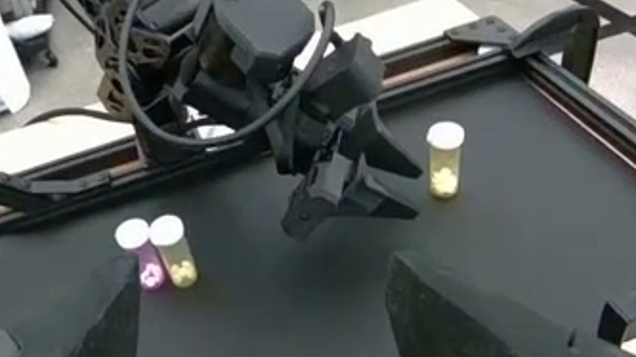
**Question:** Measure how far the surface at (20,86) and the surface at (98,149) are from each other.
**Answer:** Around 188.0 centimetres, point to point.

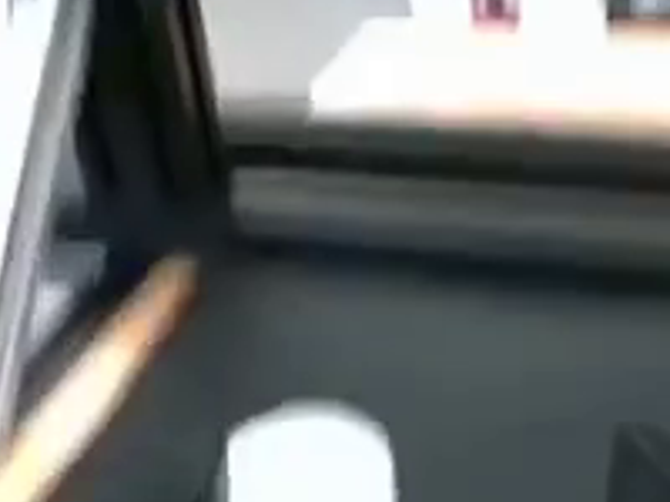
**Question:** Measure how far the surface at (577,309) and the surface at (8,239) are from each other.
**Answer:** Around 14.3 centimetres, point to point.

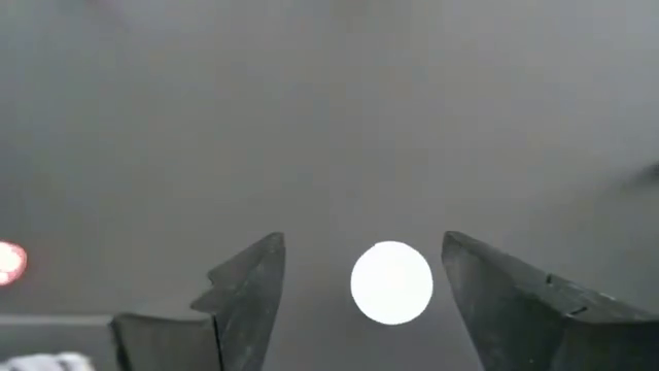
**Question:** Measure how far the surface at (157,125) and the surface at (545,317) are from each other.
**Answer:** Around 22.6 centimetres, point to point.

